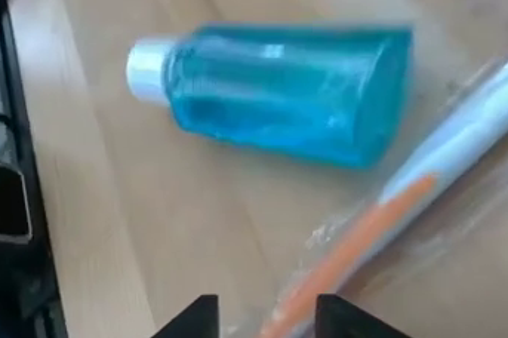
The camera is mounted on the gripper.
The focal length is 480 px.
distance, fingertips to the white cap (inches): 3.8
